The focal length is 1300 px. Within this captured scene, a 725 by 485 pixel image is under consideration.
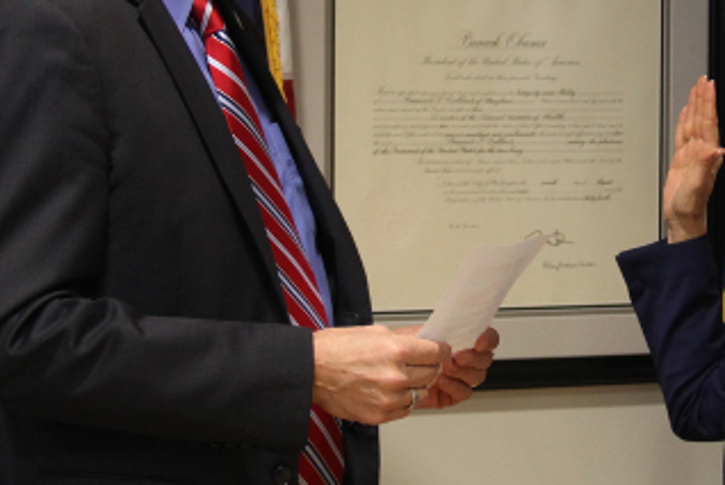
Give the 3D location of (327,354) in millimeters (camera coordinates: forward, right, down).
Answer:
(1343, -34, 113)

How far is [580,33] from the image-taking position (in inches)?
92.9

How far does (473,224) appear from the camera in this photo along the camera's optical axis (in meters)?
2.37

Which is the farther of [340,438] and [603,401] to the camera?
[603,401]

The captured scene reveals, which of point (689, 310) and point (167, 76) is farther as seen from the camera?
point (689, 310)

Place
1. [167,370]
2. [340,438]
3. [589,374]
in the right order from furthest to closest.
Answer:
[589,374], [340,438], [167,370]

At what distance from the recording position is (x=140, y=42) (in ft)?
4.56

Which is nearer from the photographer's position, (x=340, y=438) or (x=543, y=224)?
(x=340, y=438)

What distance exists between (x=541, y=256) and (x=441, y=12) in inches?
18.8

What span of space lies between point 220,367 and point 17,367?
19cm

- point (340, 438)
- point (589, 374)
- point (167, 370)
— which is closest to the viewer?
point (167, 370)

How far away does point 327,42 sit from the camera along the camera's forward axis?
2332mm

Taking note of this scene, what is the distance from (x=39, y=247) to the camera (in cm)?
130

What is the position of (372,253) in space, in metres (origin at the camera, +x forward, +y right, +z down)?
(2.36, 0.02, 0.02)

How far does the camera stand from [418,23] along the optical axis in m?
2.34

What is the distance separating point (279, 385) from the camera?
131 centimetres

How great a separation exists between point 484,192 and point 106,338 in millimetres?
1185

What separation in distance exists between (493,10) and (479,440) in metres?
0.79

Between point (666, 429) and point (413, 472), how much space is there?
19.1 inches

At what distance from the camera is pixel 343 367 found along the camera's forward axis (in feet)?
4.39

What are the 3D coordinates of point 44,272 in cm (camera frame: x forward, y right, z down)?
(130, -30, 3)

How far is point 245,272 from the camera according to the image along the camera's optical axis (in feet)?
4.64

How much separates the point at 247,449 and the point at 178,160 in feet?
1.02
